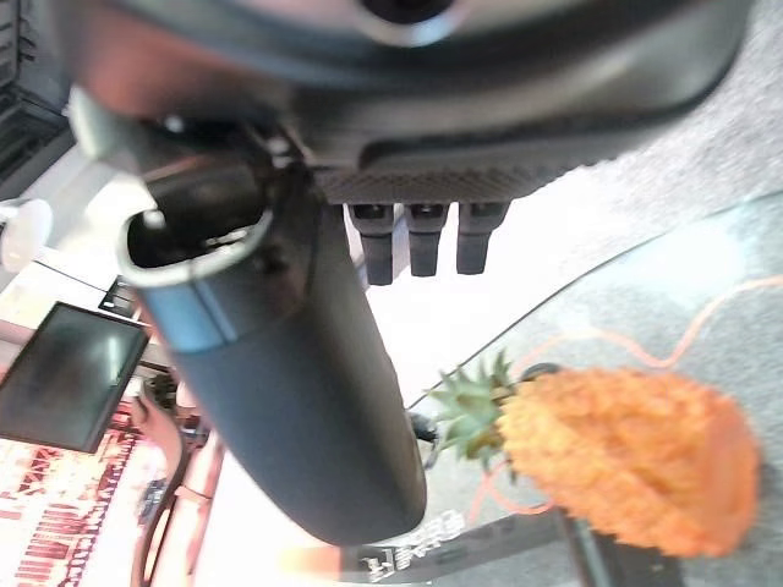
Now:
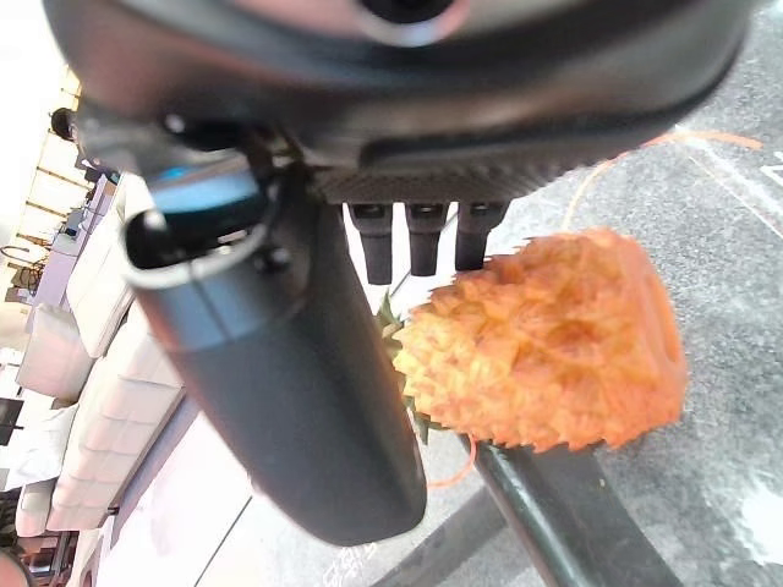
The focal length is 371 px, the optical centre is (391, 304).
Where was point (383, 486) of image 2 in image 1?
on the gripper
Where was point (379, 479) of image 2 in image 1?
on the gripper
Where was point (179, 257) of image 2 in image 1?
on the gripper
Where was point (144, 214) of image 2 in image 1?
on the gripper
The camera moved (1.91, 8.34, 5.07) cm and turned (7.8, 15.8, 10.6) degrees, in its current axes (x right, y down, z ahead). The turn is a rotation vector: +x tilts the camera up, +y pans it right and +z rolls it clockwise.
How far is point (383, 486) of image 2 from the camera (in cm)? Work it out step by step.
Same point in image 1: it moves with the camera, so can't triangulate
Depth ~ 8.1 cm
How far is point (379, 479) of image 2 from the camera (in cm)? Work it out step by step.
Same point in image 1: it moves with the camera, so can't triangulate
Depth ~ 8.0 cm
